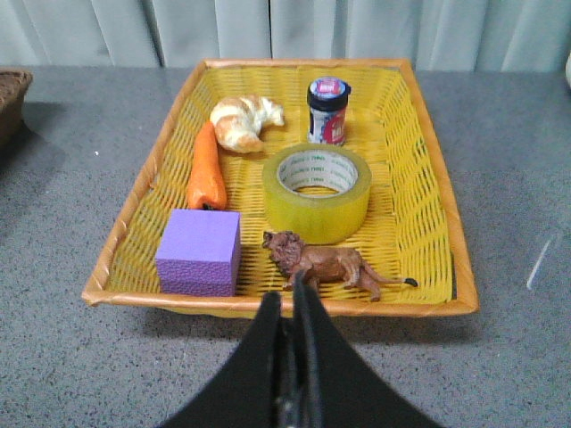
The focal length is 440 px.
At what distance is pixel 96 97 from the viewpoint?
0.690 metres

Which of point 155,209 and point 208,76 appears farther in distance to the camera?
point 208,76

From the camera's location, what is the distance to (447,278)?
34.7 centimetres

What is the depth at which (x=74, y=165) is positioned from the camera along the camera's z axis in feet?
1.834

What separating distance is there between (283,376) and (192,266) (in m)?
0.266

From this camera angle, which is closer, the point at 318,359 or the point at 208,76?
the point at 318,359

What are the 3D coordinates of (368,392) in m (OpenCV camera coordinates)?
(0.013, 0.029, 0.069)

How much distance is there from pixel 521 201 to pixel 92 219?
0.471m

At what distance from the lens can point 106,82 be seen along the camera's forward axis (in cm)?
73.0

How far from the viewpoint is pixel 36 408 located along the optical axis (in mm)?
332

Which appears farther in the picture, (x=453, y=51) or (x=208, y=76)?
(x=453, y=51)

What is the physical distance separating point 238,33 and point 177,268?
49.3 centimetres

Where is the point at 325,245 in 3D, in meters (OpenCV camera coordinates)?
(0.042, 0.042, 0.436)

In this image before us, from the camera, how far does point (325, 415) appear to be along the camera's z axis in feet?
0.207

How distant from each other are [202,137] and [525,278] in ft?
1.192

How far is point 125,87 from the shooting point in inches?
28.00

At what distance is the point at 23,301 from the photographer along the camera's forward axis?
1.331ft

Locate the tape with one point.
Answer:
[317,193]
